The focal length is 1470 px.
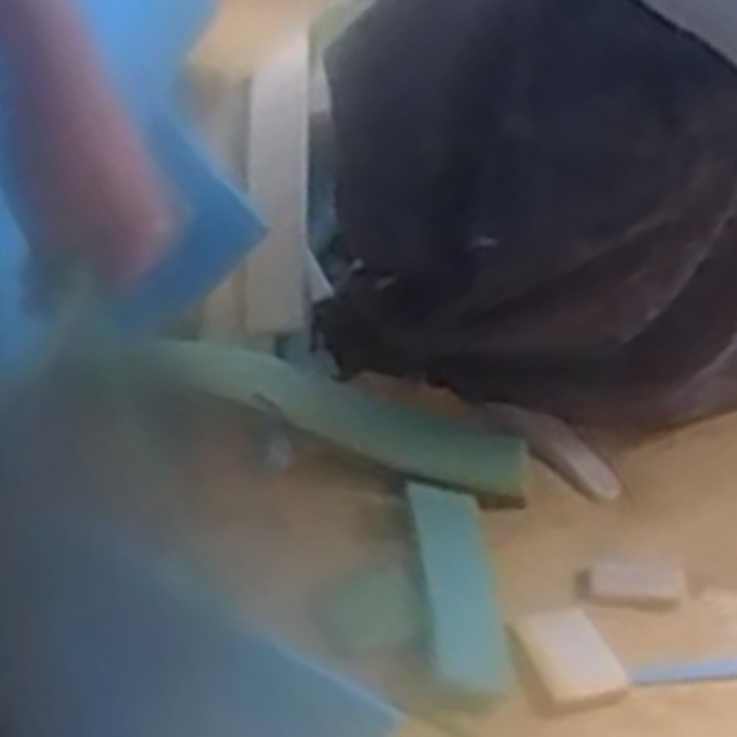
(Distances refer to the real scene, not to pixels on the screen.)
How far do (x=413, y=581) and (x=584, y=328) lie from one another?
1.176 ft

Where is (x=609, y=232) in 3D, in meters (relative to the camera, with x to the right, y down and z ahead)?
(0.256, -0.144, 1.630)

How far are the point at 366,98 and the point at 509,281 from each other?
1.252 feet

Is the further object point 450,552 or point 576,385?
point 576,385

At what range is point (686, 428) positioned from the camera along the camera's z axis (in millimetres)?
2070

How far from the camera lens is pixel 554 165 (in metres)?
1.675

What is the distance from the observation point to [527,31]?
172.9 cm

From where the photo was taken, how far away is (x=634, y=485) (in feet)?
6.518

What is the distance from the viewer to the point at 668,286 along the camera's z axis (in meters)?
1.742

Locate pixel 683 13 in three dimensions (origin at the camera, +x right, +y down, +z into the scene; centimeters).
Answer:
(32.0, -36.2, 158.5)

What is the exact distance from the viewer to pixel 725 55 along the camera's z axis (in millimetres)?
1566

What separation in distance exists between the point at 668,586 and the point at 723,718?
0.658 feet

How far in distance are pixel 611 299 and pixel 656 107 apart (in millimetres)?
246

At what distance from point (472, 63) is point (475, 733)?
30.75 inches

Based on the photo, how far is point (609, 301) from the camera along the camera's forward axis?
1733mm

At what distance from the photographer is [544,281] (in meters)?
1.679

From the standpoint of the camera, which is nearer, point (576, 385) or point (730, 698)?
point (730, 698)

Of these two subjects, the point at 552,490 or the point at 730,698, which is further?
the point at 552,490

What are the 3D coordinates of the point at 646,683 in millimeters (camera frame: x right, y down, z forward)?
(316, 361, 1697)

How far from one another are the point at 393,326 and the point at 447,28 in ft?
1.347

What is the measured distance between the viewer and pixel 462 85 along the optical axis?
70.99 inches
